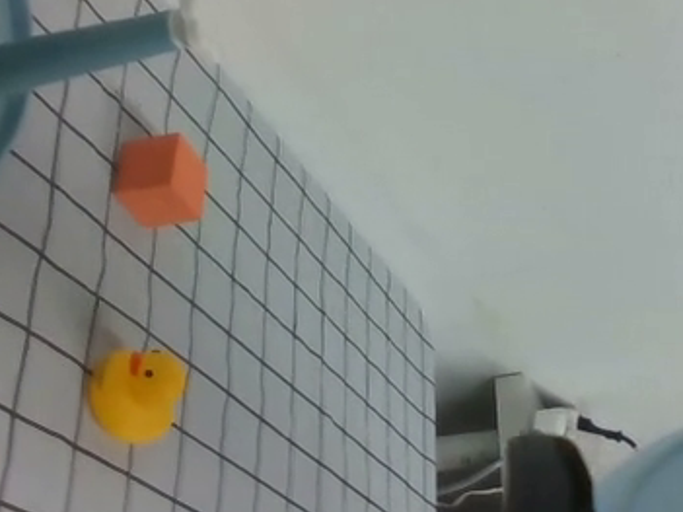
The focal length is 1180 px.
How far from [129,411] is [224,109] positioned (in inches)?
10.76

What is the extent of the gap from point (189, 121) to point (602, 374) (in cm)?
65.2

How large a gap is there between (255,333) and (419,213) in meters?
0.245

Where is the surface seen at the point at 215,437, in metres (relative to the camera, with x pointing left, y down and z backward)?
(0.073, 0.105, -0.698)

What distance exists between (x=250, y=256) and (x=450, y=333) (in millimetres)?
427

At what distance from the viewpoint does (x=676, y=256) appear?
1004mm

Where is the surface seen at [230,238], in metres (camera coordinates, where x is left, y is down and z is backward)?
(0.071, -0.011, -0.767)

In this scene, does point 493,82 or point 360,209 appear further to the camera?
point 360,209

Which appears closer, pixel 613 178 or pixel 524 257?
pixel 613 178

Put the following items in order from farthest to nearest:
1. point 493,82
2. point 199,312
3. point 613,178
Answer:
point 613,178 → point 493,82 → point 199,312

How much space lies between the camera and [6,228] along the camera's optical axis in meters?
0.555

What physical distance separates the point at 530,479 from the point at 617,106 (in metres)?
0.747

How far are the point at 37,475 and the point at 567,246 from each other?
0.574 metres

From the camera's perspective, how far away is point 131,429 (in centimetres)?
59.0

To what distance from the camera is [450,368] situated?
4.095 ft

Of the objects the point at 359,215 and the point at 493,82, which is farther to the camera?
the point at 359,215

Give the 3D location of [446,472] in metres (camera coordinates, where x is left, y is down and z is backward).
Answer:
(-0.113, 0.233, -1.276)

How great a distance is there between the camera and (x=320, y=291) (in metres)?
0.893

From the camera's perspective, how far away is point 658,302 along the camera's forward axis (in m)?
1.084

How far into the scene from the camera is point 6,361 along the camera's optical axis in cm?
53.7

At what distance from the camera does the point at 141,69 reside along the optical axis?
27.59 inches

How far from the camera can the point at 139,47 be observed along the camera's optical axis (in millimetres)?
474

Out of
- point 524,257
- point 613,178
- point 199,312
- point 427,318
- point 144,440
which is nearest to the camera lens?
point 144,440
